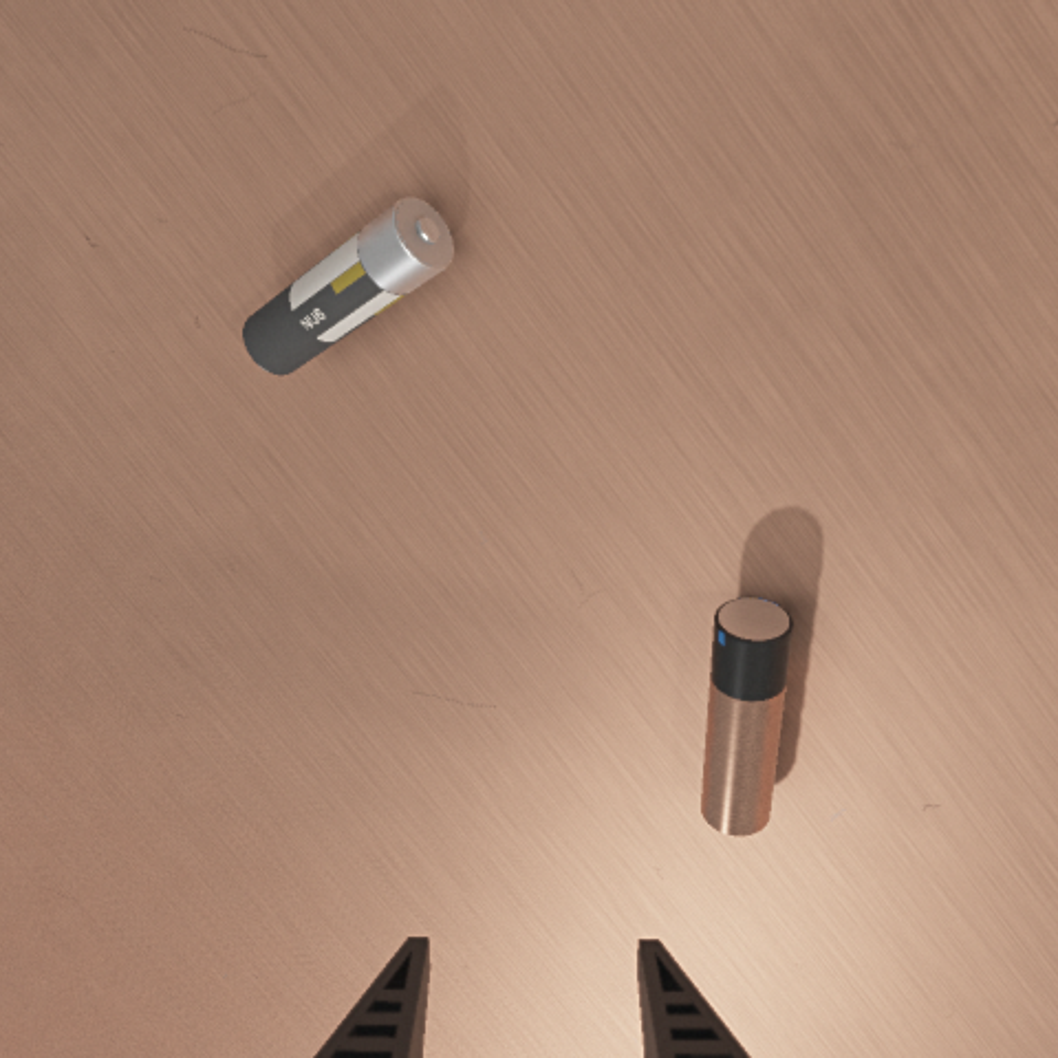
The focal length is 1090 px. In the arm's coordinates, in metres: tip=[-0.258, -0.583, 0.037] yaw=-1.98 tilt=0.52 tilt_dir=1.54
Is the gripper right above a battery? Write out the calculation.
Battery: at (743, 713)
Going straight down, the gripper lands at: (763, 583)
Gap right in the picture ≈ 0.004 m
Gap up in the picture ≈ -0.020 m
Picture right, in the arm's axes = (cos(yaw), sin(yaw)) = (cos(-1.98), sin(-1.98)) = (-0.398, -0.917)
Picture up, in the arm's axes = (-sin(yaw), cos(yaw)) = (0.917, -0.398)
Move = gap right × picture right + gap up × picture up = 0.004 × (-0.398, -0.917) + (-0.020) × (0.917, -0.398) = (-0.020, 0.004) m
New position = tip + move = (-0.258, -0.583) + (-0.020, 0.004) = (-0.278, -0.579) m
Distance to move = √((-0.020)² + 0.004²) = 0.02040 m
Lined up (within 0.02 m)? 0.02040 ≥ 0.02, so no
